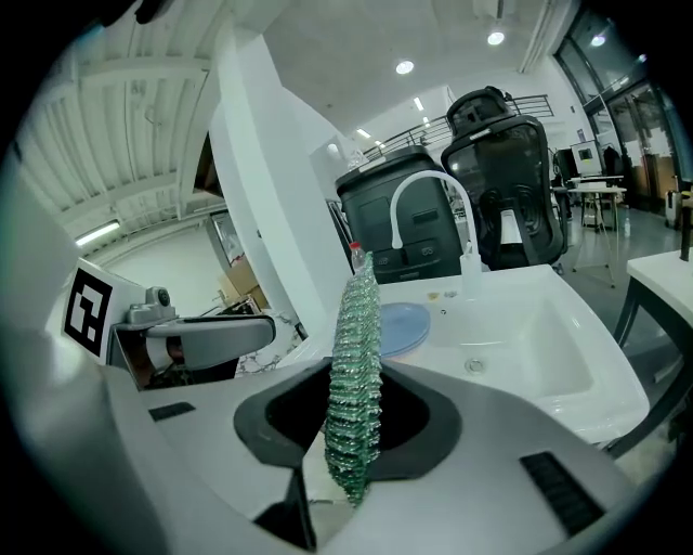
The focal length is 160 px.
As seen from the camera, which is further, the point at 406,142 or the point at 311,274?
the point at 406,142

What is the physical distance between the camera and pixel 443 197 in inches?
25.50

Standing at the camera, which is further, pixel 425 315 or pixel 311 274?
pixel 311 274

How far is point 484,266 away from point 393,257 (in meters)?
0.542

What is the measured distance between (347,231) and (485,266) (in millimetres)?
960

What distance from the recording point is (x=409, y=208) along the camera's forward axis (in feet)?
2.291

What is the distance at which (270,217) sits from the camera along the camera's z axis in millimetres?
563

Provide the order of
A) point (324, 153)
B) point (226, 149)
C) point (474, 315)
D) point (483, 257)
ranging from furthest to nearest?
point (324, 153), point (226, 149), point (483, 257), point (474, 315)

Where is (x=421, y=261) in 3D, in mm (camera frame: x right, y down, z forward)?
(357, -84, 761)

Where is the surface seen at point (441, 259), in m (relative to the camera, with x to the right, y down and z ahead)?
(0.443, -0.093, 0.722)

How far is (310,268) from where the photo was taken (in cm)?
58.0

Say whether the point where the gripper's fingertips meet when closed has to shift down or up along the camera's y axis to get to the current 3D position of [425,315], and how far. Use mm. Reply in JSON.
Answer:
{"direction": "down", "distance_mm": 45}

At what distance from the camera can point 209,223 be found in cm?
180.2

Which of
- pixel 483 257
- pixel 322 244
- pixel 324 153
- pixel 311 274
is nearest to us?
pixel 311 274

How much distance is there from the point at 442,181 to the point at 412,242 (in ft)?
1.112

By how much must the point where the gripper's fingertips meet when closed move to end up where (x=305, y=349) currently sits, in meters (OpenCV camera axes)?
(-0.122, 0.157, 0.348)

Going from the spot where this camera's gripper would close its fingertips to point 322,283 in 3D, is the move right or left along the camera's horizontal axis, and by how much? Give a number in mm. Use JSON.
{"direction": "left", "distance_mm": 97}

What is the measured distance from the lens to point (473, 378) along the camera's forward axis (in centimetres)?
22.4

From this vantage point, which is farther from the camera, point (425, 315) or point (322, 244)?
point (322, 244)

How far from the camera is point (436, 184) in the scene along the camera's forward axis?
637mm

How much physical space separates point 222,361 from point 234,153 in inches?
34.40

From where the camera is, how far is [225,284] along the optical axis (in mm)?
1397

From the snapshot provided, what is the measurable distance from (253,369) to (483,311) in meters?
0.882

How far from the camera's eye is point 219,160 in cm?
102.6

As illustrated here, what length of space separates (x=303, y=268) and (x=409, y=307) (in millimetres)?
383

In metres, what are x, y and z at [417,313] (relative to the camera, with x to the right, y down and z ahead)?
(0.194, 0.099, 0.439)

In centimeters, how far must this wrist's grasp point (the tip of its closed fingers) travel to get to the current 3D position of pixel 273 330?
6.6
